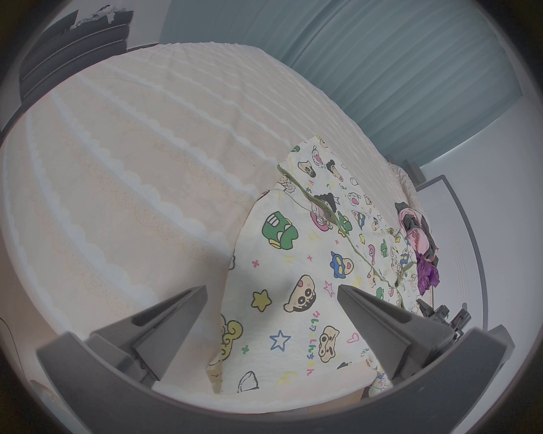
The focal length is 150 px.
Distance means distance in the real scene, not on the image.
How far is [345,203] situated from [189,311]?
316mm

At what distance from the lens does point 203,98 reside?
209mm

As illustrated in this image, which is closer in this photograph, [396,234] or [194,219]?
[194,219]

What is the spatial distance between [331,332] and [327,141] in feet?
1.487

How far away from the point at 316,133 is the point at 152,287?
47.0 centimetres

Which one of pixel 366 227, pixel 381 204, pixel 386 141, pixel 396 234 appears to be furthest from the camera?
pixel 386 141

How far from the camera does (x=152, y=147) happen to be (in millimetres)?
135

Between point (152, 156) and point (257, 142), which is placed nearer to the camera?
point (152, 156)

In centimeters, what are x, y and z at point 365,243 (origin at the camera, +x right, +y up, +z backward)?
(18.7, -5.2, -25.6)

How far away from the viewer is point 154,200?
0.397 feet

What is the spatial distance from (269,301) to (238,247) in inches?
2.50

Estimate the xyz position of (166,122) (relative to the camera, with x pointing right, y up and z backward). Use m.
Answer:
(-0.145, 0.132, -0.156)

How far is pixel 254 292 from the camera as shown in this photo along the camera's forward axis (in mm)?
132

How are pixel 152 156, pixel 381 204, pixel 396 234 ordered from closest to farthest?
pixel 152 156 → pixel 396 234 → pixel 381 204

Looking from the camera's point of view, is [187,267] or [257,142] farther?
[257,142]

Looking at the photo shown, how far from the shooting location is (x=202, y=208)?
0.145 metres

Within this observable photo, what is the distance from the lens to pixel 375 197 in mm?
442

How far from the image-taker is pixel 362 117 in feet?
3.573

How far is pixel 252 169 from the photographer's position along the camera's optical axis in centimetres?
20.1

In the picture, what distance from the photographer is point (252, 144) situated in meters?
0.221

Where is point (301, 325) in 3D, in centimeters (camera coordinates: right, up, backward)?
(3.5, -12.3, -14.1)

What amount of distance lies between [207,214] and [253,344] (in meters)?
0.137

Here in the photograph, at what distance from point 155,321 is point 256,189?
16.8 cm
